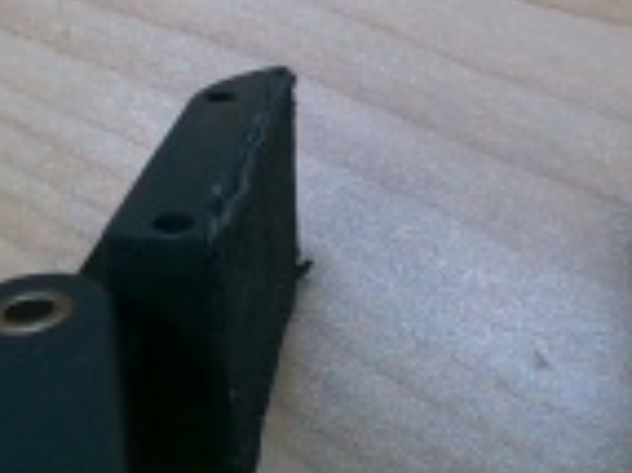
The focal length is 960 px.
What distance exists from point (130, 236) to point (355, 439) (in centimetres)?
4.1

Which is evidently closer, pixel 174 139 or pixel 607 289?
pixel 174 139

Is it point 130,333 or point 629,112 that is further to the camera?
point 629,112

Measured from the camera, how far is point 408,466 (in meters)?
0.099

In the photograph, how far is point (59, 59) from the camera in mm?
127

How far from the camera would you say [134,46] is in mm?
128

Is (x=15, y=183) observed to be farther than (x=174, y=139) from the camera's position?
Yes

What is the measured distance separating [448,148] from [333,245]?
0.75 inches

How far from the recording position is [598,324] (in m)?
0.104

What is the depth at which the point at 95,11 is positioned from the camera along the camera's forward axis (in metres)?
0.131

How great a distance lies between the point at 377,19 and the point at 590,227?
1.59 inches

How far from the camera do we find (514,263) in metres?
0.109

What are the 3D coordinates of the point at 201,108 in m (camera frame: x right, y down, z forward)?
(-0.010, -0.012, 0.088)

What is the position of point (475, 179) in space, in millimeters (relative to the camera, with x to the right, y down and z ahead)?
(19, -7, 114)

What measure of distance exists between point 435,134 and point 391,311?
0.024 m

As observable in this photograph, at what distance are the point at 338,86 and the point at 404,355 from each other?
0.037m

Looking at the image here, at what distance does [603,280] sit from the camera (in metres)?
0.107

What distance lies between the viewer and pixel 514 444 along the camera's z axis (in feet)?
0.325

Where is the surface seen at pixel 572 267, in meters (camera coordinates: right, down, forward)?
(0.029, 0.004, 0.108)

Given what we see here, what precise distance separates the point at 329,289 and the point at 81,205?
1.23 inches

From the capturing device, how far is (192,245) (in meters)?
0.069
